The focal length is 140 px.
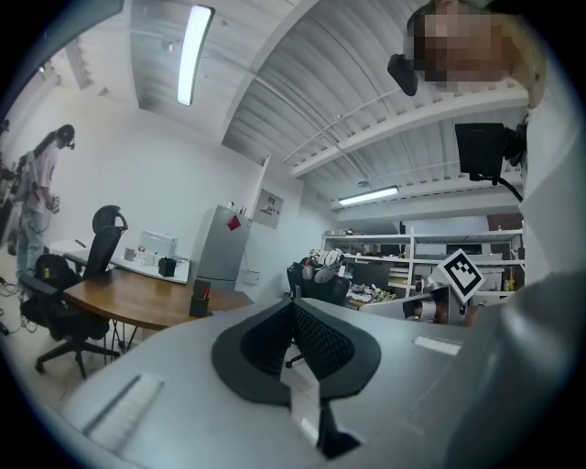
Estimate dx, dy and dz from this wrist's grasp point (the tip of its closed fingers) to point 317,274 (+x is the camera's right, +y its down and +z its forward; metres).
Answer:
(0.198, 0.304, 1.026)

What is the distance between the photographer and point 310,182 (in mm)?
3231

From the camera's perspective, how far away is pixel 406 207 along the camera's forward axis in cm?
271.6

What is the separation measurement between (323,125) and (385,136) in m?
0.856

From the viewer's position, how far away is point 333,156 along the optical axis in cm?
201.2

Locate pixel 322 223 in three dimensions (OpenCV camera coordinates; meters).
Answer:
(0.797, -0.227, 3.646)

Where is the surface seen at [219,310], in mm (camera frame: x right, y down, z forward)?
(-405, 428, 650)

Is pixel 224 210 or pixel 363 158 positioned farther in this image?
pixel 363 158

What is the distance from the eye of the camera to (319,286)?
1.266 m

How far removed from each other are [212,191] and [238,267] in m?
1.262

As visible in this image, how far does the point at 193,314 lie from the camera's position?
1.635 feet

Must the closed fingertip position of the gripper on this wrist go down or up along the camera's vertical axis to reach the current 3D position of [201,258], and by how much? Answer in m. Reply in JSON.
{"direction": "down", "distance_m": 0.237}

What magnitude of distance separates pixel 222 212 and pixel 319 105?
1828 mm

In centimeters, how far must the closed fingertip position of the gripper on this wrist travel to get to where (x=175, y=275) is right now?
122.4

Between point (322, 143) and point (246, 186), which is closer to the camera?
point (322, 143)

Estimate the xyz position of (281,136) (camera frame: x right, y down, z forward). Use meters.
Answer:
(-0.191, -1.617, 2.038)

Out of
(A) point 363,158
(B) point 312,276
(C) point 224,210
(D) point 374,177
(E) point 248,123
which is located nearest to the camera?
(B) point 312,276

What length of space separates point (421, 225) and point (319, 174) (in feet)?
14.230

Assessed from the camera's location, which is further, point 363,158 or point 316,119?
point 363,158

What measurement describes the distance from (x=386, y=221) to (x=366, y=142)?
2.432 m

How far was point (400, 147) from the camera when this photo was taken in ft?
5.335

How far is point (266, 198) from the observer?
239.3 centimetres

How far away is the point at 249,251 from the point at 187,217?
1.086 m

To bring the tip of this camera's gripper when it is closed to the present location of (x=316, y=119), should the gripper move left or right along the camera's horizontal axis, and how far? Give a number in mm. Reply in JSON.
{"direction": "right", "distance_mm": 318}

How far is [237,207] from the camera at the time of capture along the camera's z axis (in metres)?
2.238

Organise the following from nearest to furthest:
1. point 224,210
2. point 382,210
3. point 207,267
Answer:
point 207,267
point 224,210
point 382,210

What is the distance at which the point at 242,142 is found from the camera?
7.376ft
